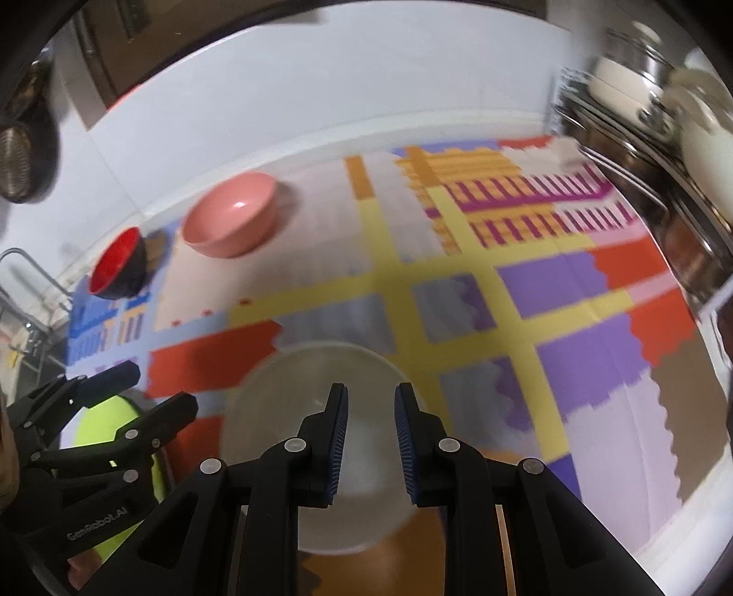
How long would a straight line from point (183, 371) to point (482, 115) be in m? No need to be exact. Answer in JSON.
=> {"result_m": 0.52}
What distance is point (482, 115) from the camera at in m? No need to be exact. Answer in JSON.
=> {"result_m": 0.33}
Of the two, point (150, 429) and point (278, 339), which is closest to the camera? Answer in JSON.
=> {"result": "point (150, 429)"}
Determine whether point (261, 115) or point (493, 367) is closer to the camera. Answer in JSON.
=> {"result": "point (493, 367)"}
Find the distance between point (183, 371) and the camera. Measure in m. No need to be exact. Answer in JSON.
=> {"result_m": 0.23}
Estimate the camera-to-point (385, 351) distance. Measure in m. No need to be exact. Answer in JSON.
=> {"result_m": 0.22}
